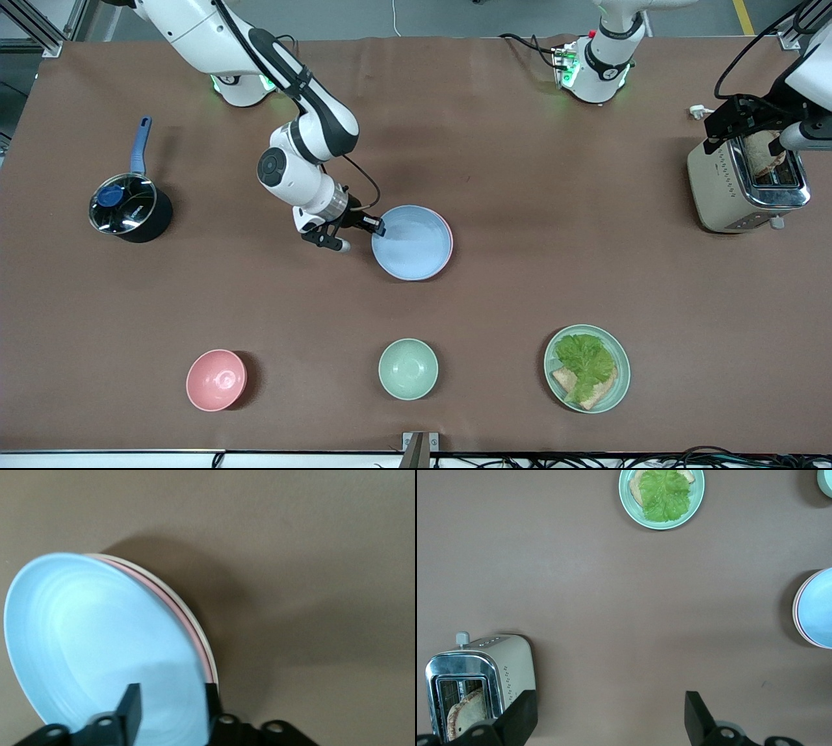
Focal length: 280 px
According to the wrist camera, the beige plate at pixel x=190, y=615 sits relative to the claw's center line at 4 centimetres up.
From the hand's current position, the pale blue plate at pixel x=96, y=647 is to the left.
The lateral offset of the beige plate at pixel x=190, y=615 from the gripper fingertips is 1 centimetre to the right.
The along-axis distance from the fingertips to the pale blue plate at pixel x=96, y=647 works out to 8 centimetres.
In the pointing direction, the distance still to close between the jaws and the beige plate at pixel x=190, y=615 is 3 centimetres.
